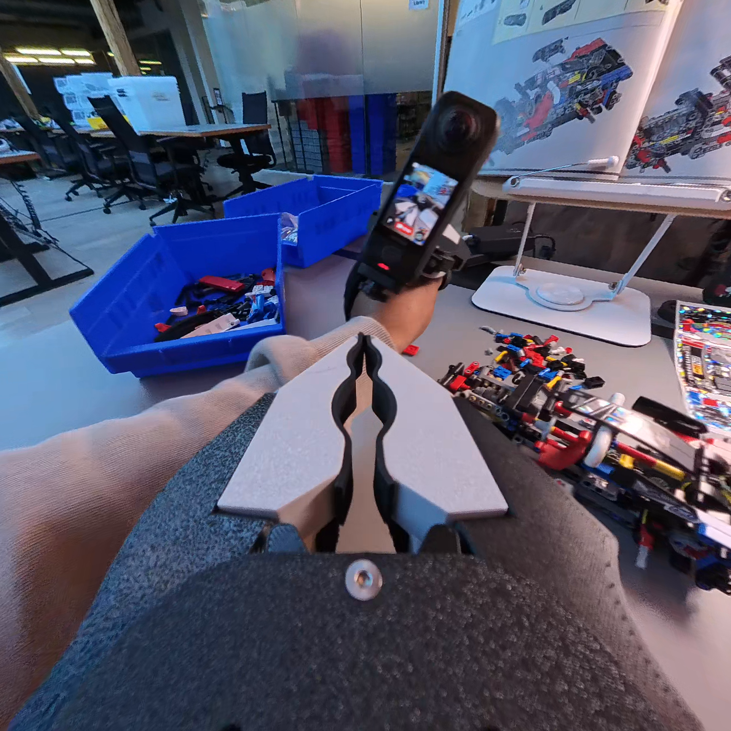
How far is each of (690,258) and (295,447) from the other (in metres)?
2.99

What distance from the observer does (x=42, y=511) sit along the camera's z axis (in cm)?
13.8

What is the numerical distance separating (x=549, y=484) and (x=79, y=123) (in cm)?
646.3

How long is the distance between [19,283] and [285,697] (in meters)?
3.41

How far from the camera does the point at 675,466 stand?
0.22 metres

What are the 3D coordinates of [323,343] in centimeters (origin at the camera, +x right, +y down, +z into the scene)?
(-2.9, -1.5, 21.4)

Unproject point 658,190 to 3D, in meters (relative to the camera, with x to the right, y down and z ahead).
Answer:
(0.291, -0.174, 0.305)

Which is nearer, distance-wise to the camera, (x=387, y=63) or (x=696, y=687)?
(x=696, y=687)

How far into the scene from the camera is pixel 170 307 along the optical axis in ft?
1.63

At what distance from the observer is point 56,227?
3.34 m

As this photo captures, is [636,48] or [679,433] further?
[636,48]

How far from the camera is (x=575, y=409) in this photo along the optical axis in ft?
0.75

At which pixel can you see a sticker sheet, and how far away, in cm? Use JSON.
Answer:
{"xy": [704, 356], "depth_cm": 35.5}

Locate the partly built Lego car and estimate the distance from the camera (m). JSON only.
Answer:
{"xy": [593, 435], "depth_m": 0.226}

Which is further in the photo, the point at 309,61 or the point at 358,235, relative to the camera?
the point at 309,61

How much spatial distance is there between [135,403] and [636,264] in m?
0.65

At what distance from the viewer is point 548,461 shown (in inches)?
9.78

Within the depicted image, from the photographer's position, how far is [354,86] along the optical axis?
3.82m

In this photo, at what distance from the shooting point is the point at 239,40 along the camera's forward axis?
14.098ft
